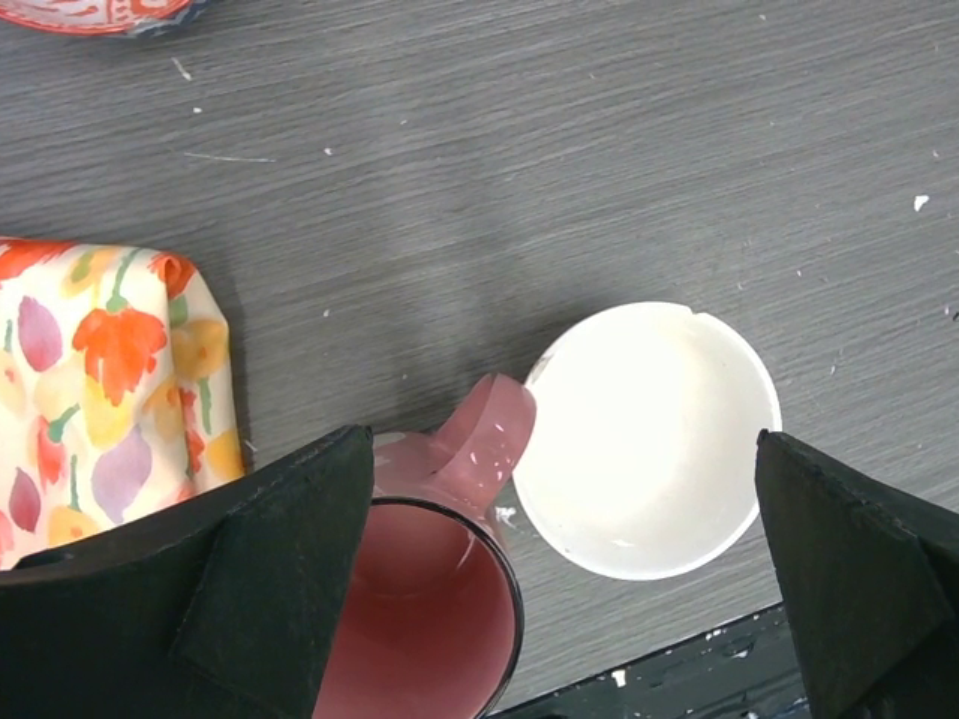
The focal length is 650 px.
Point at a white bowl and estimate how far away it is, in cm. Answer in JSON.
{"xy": [651, 382], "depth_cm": 31.3}
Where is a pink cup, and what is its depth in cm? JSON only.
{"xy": [426, 650], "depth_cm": 24.4}
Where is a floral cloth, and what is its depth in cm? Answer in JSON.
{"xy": [86, 396], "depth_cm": 23.3}
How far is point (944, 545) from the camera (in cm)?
7.9
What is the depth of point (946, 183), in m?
0.353
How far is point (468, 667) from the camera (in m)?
0.221
